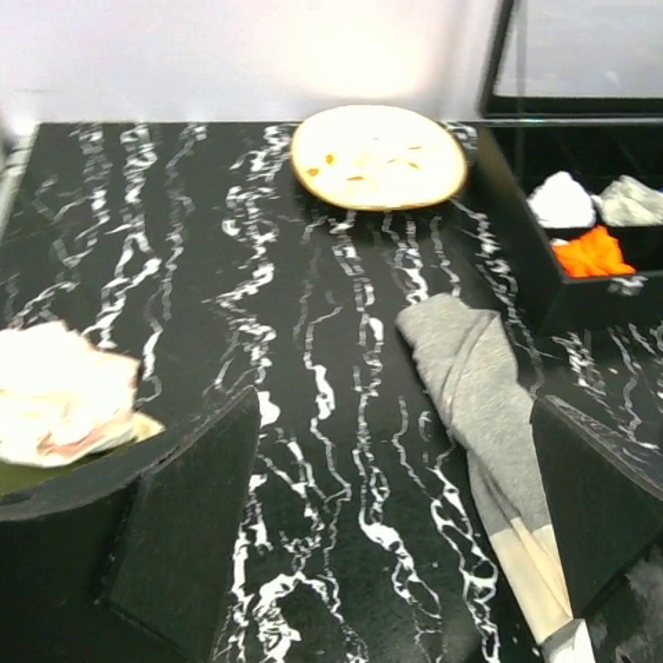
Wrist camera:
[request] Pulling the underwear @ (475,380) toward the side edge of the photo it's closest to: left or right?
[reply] right
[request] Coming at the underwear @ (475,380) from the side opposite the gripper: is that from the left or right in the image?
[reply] right
